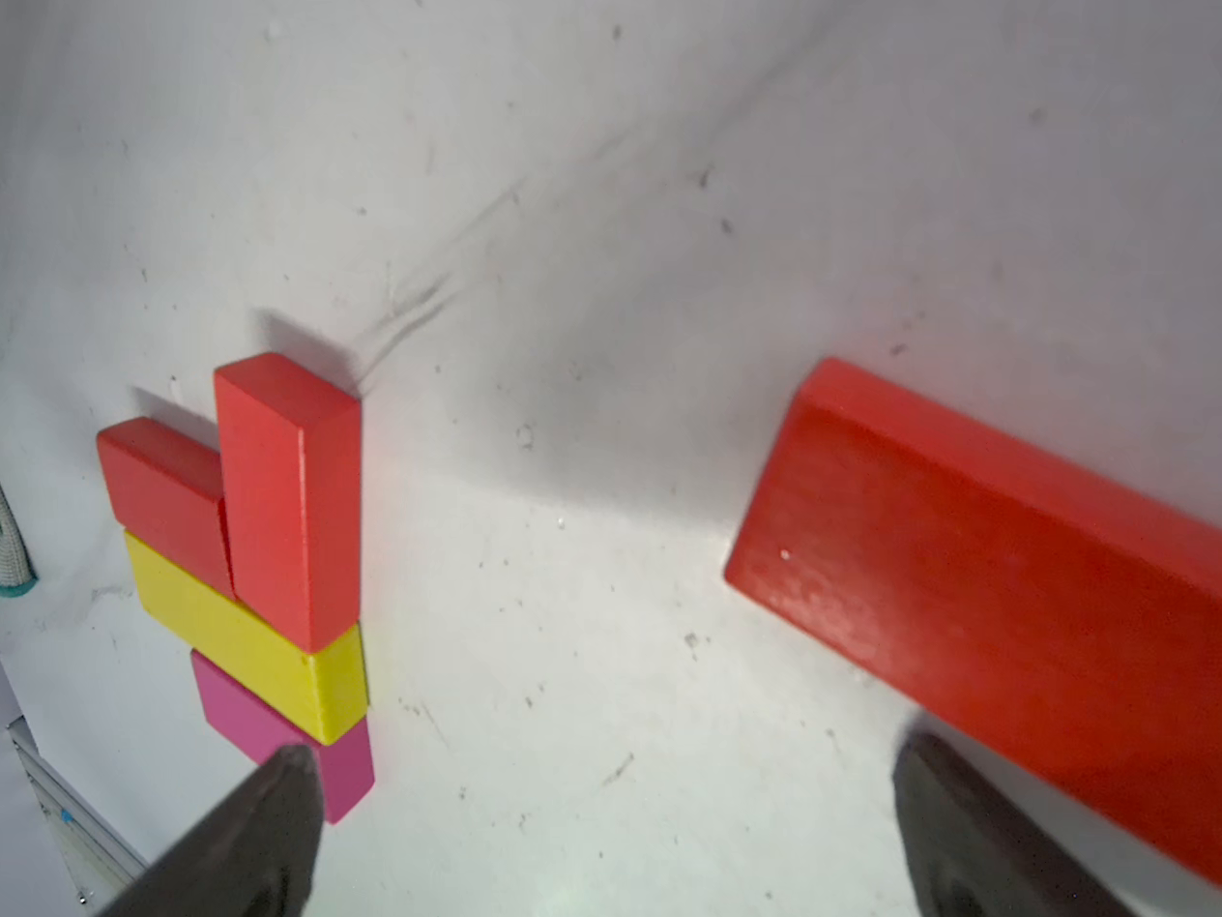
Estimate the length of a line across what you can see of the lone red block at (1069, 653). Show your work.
True size ≈ 3.1 cm
Edges: (1008, 758), (1159, 503)
Apparent size = √((1159 - 1008)² + (758 - 503)²) = 296 px
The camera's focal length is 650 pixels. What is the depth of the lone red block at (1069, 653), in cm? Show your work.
Distance from the camera = focal length · true size / apparent size = 650 · 3.1 / 296 = 6.8 cm
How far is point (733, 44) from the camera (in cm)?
7.9
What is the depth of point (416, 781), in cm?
17.8
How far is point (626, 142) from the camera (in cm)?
8.9
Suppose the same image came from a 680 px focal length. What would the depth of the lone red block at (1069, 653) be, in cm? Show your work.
Distance from the camera = focal length · true size / apparent size = 680 · 3.1 / 296 = 7.1 cm
